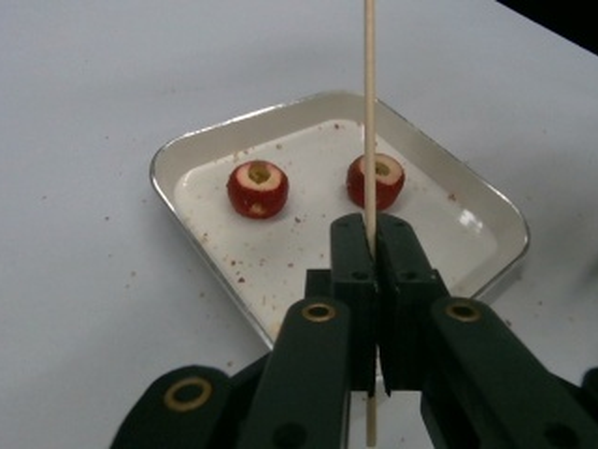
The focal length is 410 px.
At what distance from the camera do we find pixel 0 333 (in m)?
0.155

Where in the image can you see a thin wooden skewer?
(370, 113)

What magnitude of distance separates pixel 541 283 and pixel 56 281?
0.224m

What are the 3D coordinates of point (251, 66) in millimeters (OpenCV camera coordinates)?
(-34, -115, 298)

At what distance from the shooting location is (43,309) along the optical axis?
162 mm

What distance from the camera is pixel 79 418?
0.139 m

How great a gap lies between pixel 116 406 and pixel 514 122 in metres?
0.310

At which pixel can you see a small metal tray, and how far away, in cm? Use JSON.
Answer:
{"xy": [490, 212], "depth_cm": 21.5}

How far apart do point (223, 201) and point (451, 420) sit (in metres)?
0.161

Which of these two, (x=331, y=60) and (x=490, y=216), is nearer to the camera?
(x=490, y=216)

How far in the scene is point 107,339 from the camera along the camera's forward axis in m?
0.157

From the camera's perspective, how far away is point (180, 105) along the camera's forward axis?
25.7cm

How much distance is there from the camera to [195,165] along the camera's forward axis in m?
0.218

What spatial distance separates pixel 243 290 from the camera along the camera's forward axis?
174 millimetres

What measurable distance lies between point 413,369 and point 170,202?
0.506ft

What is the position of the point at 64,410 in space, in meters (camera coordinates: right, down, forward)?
(-0.078, 0.062, 0.140)

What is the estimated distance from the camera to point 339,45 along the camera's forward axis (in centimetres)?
34.1

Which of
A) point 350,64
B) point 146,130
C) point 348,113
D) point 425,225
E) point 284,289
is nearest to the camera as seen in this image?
point 284,289

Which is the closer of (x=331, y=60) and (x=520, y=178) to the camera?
(x=520, y=178)
